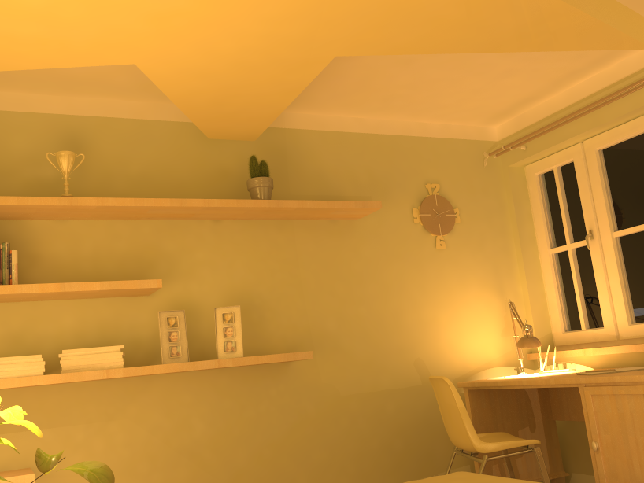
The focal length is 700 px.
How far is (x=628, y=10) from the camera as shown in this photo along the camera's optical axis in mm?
3065

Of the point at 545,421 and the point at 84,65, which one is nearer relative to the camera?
the point at 84,65

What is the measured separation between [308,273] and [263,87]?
125 cm

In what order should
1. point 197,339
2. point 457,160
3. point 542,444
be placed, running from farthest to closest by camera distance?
point 457,160 > point 542,444 > point 197,339

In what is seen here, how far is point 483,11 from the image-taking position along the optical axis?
2.65 meters

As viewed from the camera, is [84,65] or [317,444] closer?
[84,65]

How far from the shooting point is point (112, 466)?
132 inches

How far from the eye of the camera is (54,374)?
3327 millimetres

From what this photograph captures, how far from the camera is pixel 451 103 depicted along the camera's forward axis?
431cm

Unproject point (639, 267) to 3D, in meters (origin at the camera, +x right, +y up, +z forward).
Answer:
(1.82, -0.15, 4.03)

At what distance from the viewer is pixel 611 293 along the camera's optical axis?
165 inches

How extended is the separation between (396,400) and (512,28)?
2221 millimetres

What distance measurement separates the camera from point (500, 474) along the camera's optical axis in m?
4.10

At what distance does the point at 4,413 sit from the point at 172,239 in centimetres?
239

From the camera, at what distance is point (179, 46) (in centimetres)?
267

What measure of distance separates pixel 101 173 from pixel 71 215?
0.31 meters

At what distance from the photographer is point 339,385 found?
396 cm

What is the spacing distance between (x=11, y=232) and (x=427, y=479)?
88.0 inches

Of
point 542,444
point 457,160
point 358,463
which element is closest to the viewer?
point 358,463

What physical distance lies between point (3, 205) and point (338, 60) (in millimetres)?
1744

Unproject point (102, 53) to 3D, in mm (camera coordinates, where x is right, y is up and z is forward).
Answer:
(-848, 726, 2669)

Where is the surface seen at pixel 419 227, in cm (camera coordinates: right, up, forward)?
(61, 9, 442)
